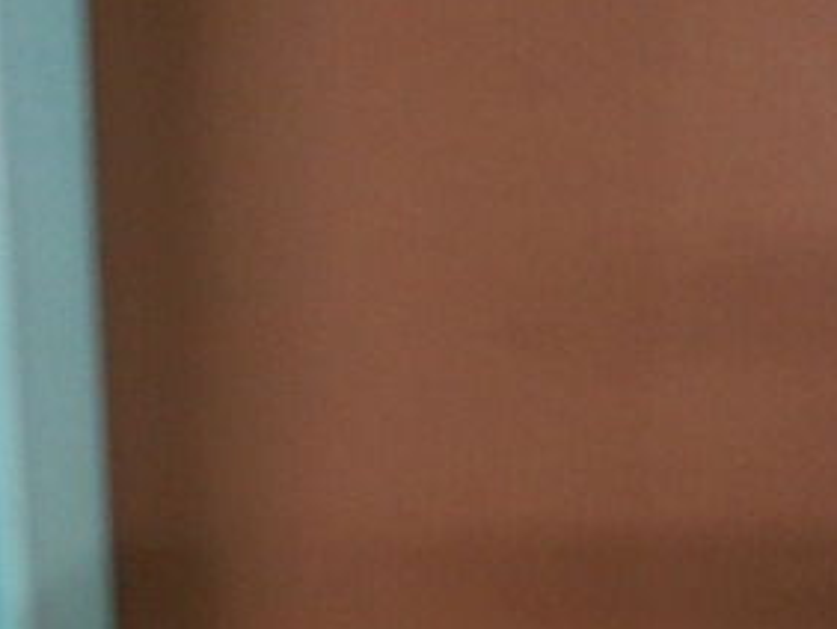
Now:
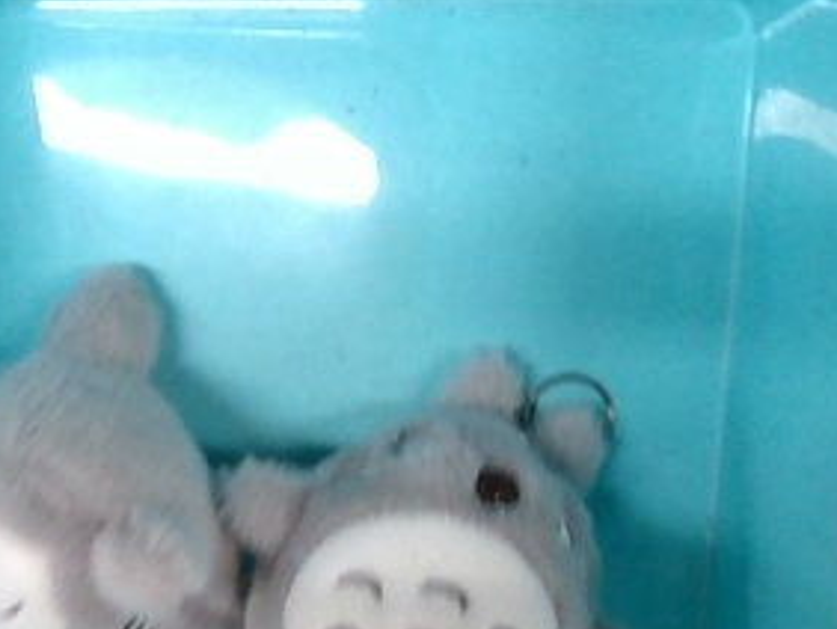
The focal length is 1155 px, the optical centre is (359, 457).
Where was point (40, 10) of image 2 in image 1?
out of view
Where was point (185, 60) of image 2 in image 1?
out of view
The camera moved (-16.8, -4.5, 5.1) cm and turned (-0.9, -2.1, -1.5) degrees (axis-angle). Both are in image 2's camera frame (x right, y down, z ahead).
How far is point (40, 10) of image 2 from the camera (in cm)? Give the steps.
Match in image 1: out of view, so can't triangulate
Depth ≈ 30.4 cm
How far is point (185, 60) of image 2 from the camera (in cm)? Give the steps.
Match in image 1: out of view, so can't triangulate
Depth ≈ 30.3 cm
